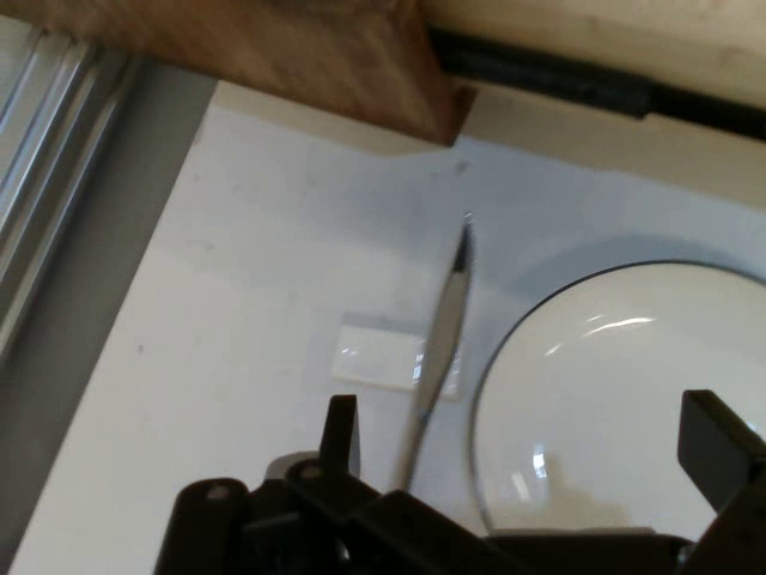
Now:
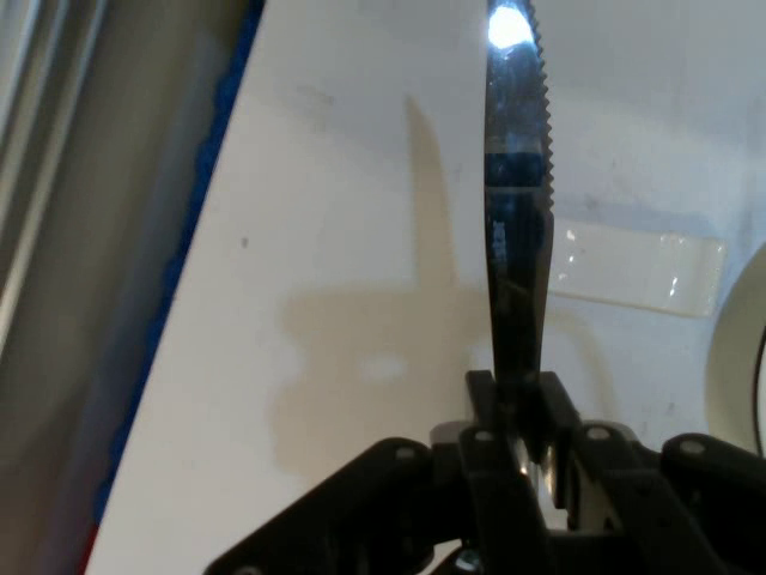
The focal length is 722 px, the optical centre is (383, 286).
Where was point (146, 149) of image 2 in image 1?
[81, 284]
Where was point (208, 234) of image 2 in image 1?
[114, 344]
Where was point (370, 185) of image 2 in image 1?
[231, 306]
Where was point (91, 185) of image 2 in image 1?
[39, 311]
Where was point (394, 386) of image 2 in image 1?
[237, 461]
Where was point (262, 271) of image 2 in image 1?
[150, 372]
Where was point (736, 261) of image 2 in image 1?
[479, 359]
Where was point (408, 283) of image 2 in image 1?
[253, 379]
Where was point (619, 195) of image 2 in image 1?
[400, 312]
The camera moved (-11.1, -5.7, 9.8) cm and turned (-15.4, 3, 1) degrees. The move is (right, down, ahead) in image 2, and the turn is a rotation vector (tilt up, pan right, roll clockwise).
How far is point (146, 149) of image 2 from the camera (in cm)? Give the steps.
In image 1: (81, 284)
Lens distortion: small
Corrected for the turn = (81, 284) rotated by (15.4, -3, -1) degrees = (21, 89)
Shift in x = 21 − 146 = -125 px
Pixels from centre = 21 − 383 = -362 px
Depth = (focal length × move right − pixels from centre × move ahead) ÷ shift = (722 × (-11.1) − (-362) × 9.8) ÷ (-125) = (-8014.2 − (-3547.6)) ÷ (-125) = -4466.6 ÷ (-125) = 35.7 cm
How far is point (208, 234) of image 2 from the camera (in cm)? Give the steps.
In image 1: (114, 344)
Lens distortion: small
Corrected for the turn = (114, 344) rotated by (15.4, -3, -1) degrees = (65, 153)
Shift in x = 65 − 208 = -143 px
Pixels from centre = 65 − 383 = -318 px
Depth = (focal length × move right − pixels from centre × move ahead) ÷ shift = (722 × (-11.1) − (-318) × 9.8) ÷ (-143) = (-8014.2 − (-3116.4)) ÷ (-143) = -4897.8 ÷ (-143) = 34.3 cm
